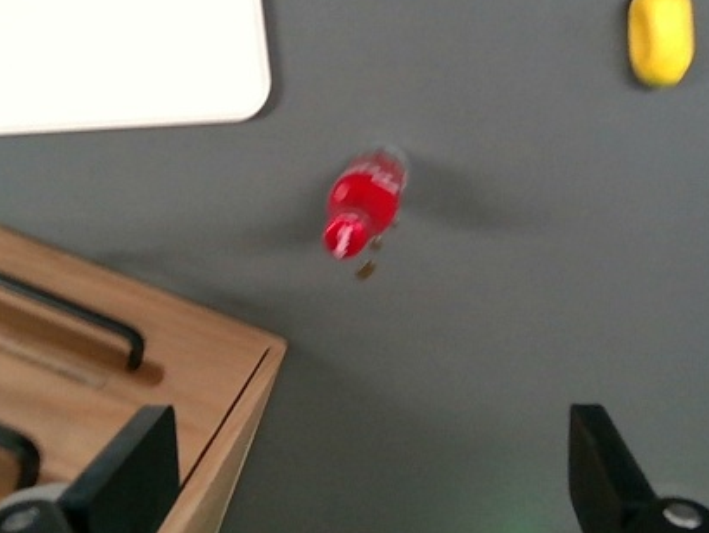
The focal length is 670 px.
Q: How wide do my fingers need to spread to hold the red cap in meters? No need to be exact. Reply in plain English.
A: The red cap has a width of 0.03 metres.
Q: At what distance from the camera does the red cap appear in meters? No need to be exact. Reply in plain English.
A: The red cap is at a depth of 0.43 metres.
